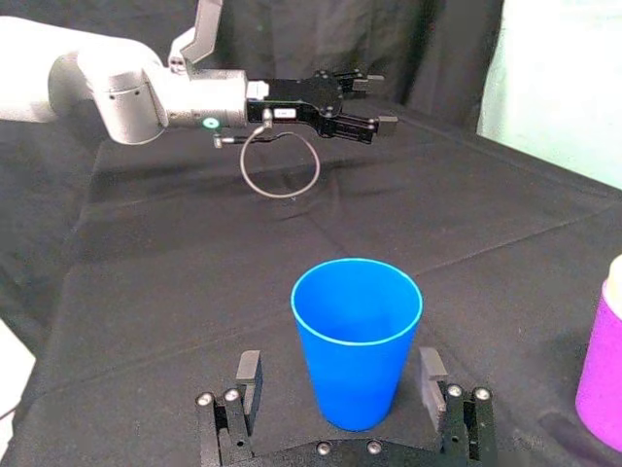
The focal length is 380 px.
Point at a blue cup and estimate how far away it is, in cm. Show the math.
Pixel: (357, 306)
Edges: (345, 259), (386, 414)
Span in the image = √((386 - 345)² + (414 - 259)²) = 160 px
Physical span ≈ 9.0 cm
Distance from the camera = focal length × physical span / span in the image = 380 × 9.0 / 160 = 21.4 cm
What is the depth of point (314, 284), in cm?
21.0
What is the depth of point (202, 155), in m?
0.601
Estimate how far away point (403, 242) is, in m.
0.373
